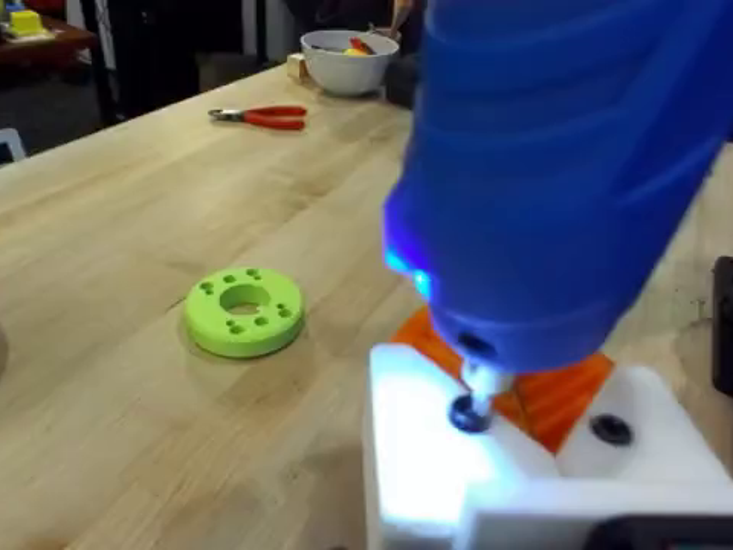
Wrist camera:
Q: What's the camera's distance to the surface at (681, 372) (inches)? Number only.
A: 16.8
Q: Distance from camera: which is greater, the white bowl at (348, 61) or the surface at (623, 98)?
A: white bowl at (348, 61)
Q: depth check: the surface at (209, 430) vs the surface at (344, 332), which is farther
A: surface at (344, 332)
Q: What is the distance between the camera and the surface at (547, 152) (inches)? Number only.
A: 3.5
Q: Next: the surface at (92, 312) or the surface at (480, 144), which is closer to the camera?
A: surface at (480, 144)
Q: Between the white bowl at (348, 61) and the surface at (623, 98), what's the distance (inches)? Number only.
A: 31.0
